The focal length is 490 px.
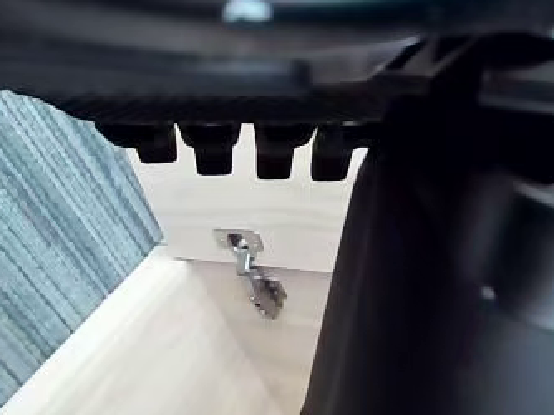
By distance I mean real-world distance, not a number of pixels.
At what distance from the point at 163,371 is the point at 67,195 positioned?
0.201 meters

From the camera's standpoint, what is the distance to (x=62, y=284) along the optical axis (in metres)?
0.489

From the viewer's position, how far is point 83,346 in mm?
480

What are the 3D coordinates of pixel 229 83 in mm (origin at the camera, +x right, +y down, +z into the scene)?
(-6, -15, 60)

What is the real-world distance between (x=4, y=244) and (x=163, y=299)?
0.158 meters

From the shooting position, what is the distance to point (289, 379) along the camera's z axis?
53.3 cm

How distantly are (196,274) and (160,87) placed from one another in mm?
478

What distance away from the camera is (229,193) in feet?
1.371

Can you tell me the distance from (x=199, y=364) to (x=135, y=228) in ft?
0.540

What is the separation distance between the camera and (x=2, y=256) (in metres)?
0.445

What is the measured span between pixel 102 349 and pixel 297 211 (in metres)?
0.244

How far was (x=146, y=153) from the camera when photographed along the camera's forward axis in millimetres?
134

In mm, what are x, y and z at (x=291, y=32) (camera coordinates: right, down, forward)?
(1, -18, 51)

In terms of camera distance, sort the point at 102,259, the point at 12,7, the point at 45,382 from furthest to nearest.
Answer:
1. the point at 102,259
2. the point at 45,382
3. the point at 12,7

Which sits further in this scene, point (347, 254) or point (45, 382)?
point (45, 382)

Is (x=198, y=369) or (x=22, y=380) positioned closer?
(x=22, y=380)

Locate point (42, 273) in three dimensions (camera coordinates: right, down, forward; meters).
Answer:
(-0.228, 0.064, 0.474)

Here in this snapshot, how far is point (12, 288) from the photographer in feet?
1.484

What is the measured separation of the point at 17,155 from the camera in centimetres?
45.5

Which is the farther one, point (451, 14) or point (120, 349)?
point (120, 349)

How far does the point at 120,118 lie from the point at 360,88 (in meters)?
0.045

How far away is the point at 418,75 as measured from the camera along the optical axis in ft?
0.208

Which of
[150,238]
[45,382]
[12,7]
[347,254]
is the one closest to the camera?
[12,7]
